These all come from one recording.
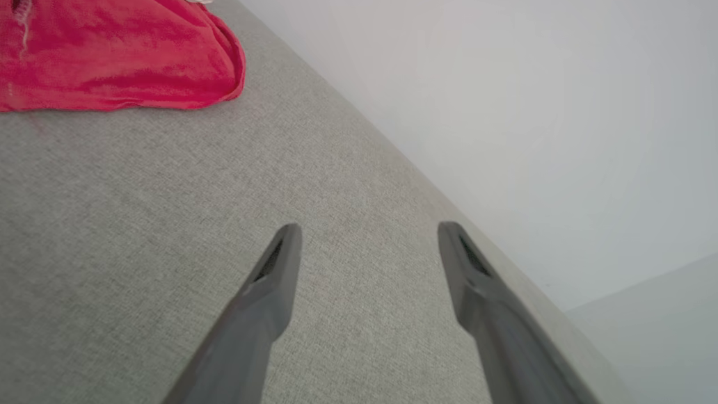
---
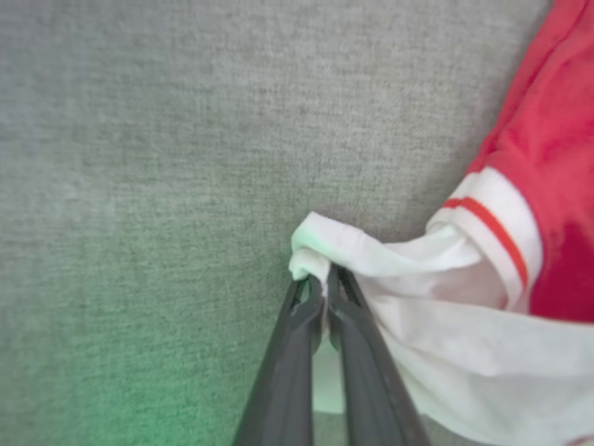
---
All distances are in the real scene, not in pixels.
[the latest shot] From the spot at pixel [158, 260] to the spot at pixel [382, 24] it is 99 millimetres.
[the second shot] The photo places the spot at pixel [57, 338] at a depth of 93 millimetres.
